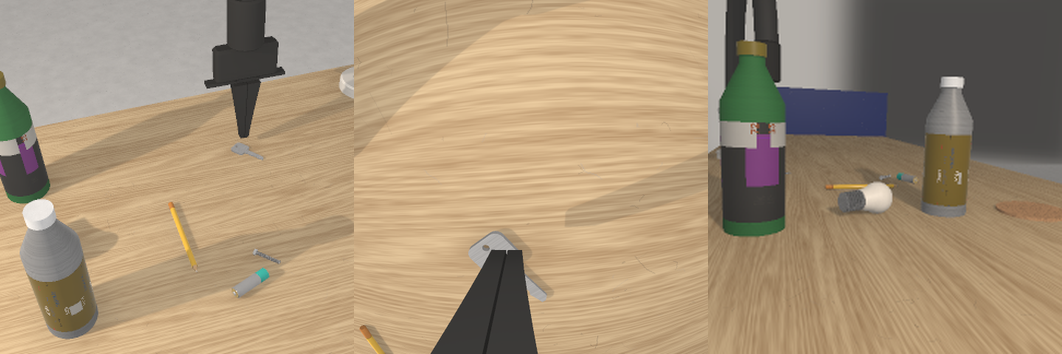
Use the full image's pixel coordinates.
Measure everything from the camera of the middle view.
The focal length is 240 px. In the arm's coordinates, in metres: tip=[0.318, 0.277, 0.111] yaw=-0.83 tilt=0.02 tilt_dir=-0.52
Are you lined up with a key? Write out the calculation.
Key: pixel (501, 243)
Going straight down, the gripper lands at: (510, 238)
Offset right in the image ≈ -0.005 m
Offset up in the image ≈ -0.001 m
Image right, in the arm's axes = (cos(yaw), sin(yaw)) = (cos(-0.83), sin(-0.83)) = (0.675, -0.738)
Image up, in the arm's axes = (-sin(yaw), cos(yaw)) = (0.738, 0.675)
Move = offset right × image right + offset up × image up = -0.005 × (0.675, -0.738) + (-0.001) × (0.738, 0.675) = (-0.004, 0.003) m
Target = tip + move = (0.318, 0.277) + (-0.004, 0.003) = (0.314, 0.280) m
Length of the move = √((-0.004)² + 0.003²) = 0.005 m
Lined up (within 0.02 m)? 0.005 < 0.02, so yes
